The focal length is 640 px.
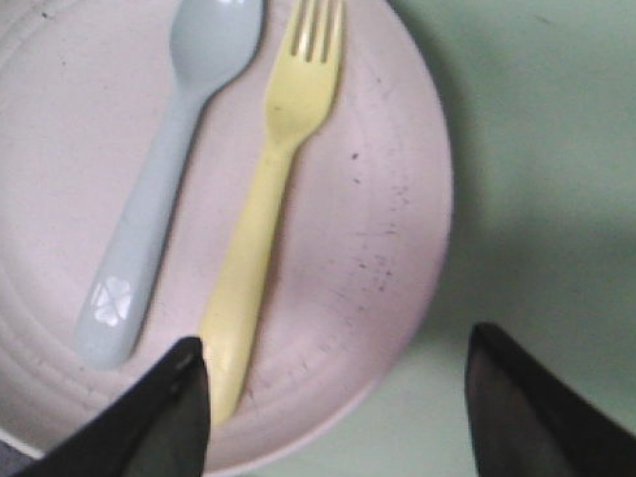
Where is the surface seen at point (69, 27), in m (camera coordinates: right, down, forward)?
(-0.093, -0.079, 0.241)

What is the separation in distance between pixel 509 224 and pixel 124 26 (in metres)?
0.16

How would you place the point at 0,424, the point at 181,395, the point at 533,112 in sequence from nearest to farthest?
the point at 181,395 < the point at 0,424 < the point at 533,112

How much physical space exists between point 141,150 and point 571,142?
16.2 cm

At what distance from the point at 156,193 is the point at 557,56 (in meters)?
0.16

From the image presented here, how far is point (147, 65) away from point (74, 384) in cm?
11.9

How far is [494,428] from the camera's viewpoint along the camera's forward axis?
0.10 metres

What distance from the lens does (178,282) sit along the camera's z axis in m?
0.24

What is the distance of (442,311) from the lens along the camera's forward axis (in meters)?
0.24

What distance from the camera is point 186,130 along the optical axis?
0.772 feet

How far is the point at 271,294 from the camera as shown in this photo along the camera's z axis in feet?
0.78

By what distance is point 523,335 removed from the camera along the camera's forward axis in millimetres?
238

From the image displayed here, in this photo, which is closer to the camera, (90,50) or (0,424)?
(0,424)

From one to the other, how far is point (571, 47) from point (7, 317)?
9.06 inches

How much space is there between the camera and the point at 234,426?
0.740ft

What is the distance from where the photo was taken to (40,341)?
236 millimetres

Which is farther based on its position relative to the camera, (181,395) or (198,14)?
(198,14)

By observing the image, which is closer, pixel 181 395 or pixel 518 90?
pixel 181 395

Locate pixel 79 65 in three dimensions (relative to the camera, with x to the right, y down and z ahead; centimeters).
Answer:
(-9.0, -6.5, 24.2)

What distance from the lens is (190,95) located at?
235 millimetres

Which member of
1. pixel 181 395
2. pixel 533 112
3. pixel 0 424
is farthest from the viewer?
pixel 533 112

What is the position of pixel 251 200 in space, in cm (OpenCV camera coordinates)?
(-2.4, -1.4, 23.5)

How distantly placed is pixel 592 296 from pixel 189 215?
0.15 metres
